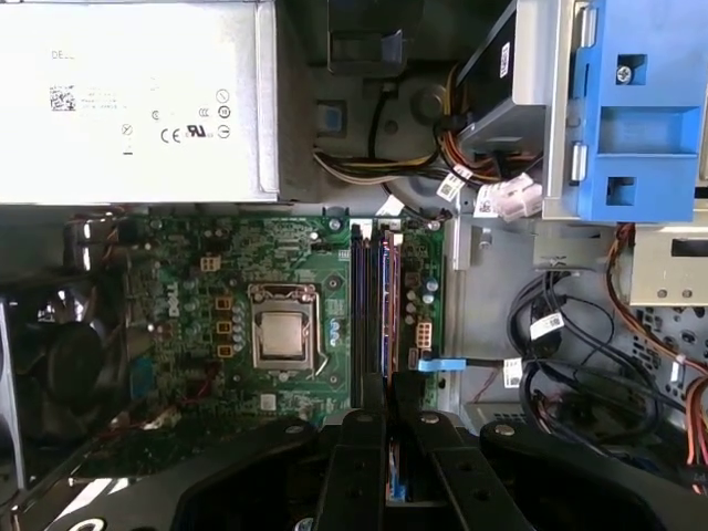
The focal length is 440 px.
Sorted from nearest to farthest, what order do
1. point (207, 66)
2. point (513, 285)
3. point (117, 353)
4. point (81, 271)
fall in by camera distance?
point (207, 66)
point (81, 271)
point (117, 353)
point (513, 285)

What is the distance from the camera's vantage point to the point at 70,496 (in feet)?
0.918

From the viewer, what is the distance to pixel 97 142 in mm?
176

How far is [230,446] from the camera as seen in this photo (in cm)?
10.2

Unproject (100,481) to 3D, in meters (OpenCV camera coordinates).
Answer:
(-0.185, 0.154, 0.314)

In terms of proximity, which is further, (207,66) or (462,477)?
(207,66)

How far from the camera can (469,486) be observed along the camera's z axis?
8.3cm

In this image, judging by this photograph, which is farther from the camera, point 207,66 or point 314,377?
point 314,377

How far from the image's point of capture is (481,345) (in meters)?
0.351

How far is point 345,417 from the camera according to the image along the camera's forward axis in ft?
0.399

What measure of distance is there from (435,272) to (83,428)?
24.4 centimetres

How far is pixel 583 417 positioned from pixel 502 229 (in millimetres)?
149

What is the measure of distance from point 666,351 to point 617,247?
85 mm

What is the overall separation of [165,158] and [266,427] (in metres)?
0.120

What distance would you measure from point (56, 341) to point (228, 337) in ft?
0.417

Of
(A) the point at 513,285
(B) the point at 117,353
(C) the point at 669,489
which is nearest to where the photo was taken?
(C) the point at 669,489

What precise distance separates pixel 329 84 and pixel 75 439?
0.904ft

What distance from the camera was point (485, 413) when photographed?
0.338m

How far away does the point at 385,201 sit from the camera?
0.325 meters

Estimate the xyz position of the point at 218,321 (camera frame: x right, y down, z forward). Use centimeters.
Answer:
(-10.3, 3.9, 33.1)

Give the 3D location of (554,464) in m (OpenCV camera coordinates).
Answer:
(0.043, 0.042, 0.094)

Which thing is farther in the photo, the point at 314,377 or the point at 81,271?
the point at 314,377

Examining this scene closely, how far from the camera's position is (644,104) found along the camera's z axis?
0.518ft
